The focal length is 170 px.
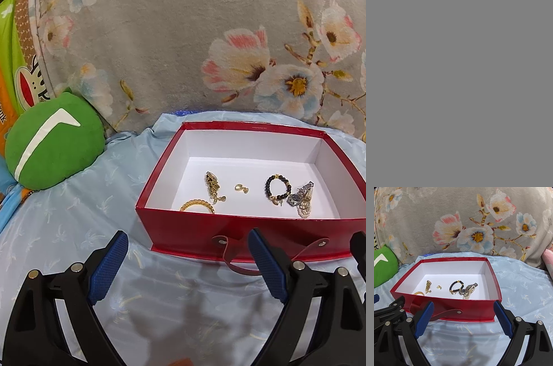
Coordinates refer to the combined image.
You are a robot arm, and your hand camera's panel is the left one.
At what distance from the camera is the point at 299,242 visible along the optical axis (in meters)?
0.158

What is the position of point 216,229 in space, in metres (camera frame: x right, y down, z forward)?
(0.034, 0.048, 0.171)

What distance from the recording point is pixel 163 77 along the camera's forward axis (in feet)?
1.297

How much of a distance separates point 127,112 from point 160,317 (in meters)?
0.518

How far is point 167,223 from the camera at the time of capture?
18.6 centimetres

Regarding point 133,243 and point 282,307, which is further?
point 133,243

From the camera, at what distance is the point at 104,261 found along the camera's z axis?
0.077 metres

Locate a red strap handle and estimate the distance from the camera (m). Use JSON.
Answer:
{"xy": [241, 270], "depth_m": 0.150}

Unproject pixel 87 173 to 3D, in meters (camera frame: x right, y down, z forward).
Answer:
(-0.254, -0.026, 0.414)

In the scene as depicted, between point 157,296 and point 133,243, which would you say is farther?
point 133,243

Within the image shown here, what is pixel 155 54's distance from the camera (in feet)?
1.132

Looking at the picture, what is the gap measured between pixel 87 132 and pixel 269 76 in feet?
1.738

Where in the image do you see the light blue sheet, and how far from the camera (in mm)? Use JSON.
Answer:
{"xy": [74, 225], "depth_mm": 283}

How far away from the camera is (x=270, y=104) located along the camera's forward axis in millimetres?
405

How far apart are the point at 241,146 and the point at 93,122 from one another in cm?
43.5

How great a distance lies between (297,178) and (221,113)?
10.15 inches

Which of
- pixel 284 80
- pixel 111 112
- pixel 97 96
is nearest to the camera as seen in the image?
pixel 284 80

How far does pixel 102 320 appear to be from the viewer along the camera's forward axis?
14.9 cm

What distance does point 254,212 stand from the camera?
263mm
